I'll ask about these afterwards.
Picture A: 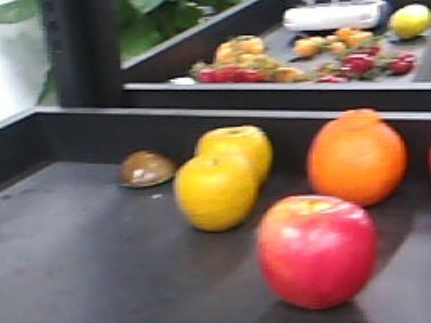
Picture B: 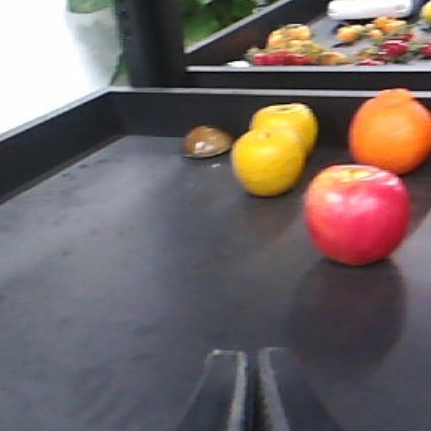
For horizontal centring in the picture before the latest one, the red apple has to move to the left.
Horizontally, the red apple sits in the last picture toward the right.
